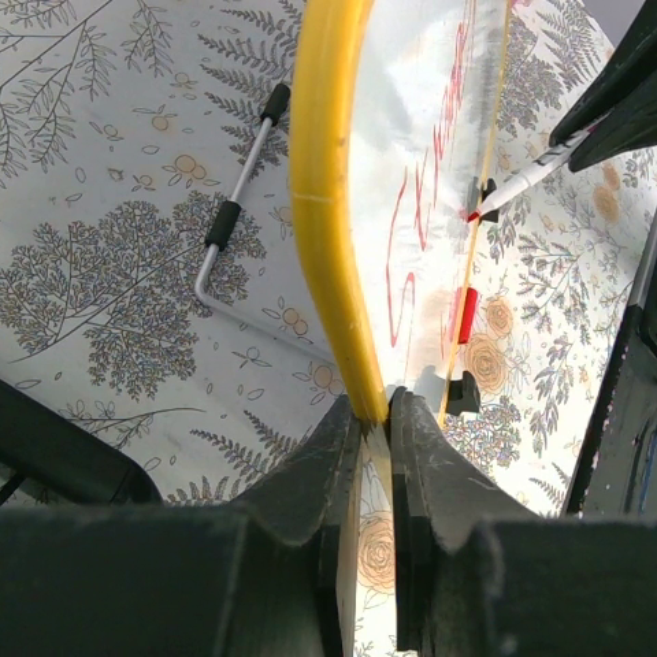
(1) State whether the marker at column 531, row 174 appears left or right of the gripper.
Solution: right
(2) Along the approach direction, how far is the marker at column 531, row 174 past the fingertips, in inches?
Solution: 6.6
